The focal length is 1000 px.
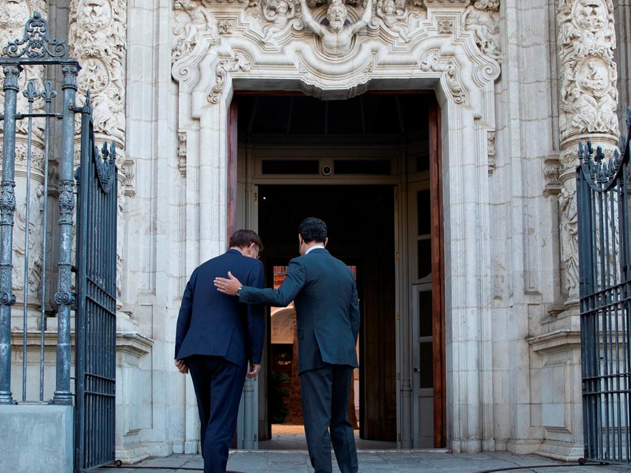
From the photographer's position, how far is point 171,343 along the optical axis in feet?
32.7

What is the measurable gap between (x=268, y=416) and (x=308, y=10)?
7.01m

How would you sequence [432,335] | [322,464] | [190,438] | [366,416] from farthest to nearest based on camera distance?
[366,416]
[432,335]
[190,438]
[322,464]

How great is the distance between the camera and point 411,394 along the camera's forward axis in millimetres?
13418

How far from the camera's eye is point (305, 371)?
6.54 metres

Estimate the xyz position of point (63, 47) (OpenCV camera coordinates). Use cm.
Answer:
(-177, -132, 697)

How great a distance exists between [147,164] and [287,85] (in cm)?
179

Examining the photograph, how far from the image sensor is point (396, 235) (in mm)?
13790

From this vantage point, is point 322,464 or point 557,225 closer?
point 322,464

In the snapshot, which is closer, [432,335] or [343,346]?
[343,346]

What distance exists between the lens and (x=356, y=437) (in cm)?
1980

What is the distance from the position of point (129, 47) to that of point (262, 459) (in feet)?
14.5

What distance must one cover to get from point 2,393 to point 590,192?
4.82 m

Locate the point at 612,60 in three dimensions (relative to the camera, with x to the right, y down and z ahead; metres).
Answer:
(3.01, -1.78, 10.17)

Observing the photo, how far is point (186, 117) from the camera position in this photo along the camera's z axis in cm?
1045

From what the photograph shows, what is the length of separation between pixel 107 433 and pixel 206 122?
3934mm

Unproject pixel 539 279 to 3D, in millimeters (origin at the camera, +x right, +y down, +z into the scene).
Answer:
(2255, 437, 10124)

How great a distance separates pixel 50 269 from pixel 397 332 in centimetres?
534

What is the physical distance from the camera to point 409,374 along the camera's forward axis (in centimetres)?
1345

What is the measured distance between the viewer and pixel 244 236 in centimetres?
696

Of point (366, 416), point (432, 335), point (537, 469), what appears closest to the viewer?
point (537, 469)

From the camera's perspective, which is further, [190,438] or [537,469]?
[190,438]

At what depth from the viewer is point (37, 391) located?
8821mm
